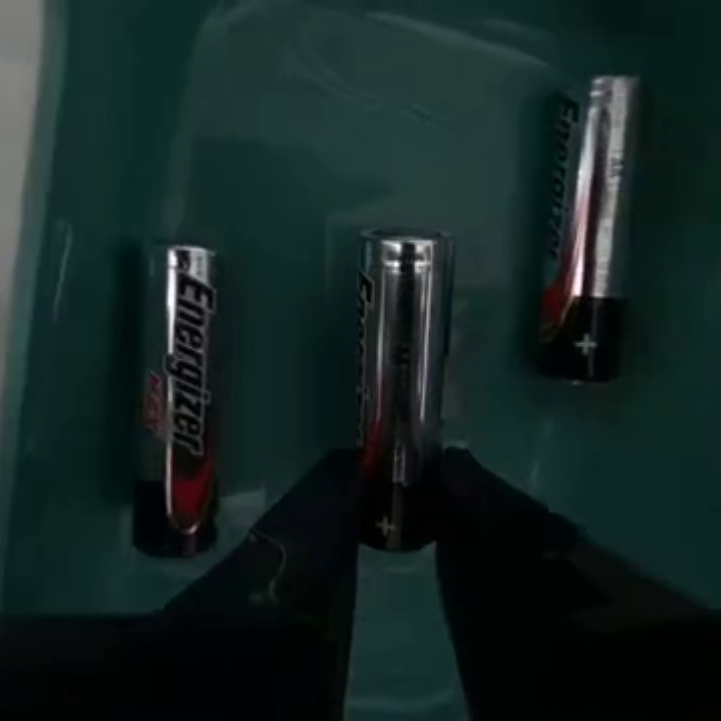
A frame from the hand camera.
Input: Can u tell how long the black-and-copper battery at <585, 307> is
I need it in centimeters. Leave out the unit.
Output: 5
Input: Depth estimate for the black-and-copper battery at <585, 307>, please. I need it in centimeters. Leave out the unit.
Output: 11
